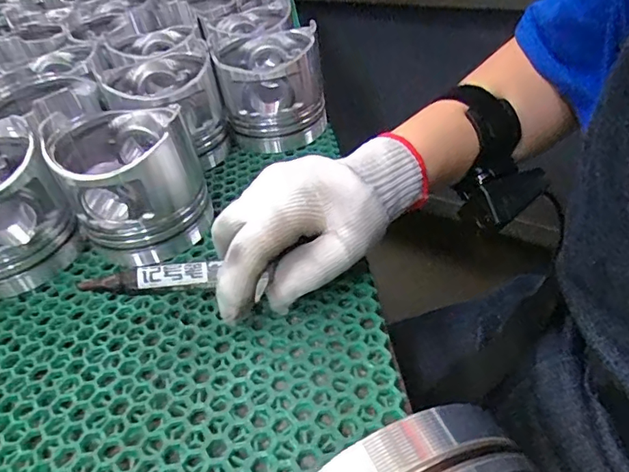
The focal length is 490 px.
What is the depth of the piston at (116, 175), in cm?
33.7
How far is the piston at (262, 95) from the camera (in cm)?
43.6
